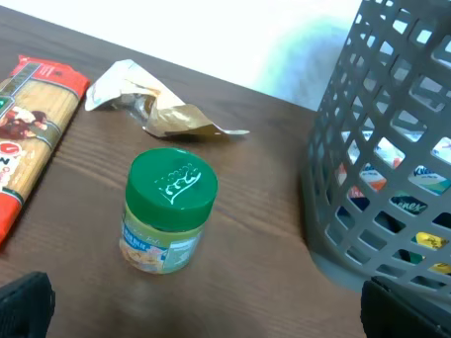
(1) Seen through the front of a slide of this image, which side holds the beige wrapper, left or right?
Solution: left
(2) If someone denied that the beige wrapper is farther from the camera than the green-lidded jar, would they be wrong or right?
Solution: wrong
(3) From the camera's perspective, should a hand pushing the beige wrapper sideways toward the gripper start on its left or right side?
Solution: left
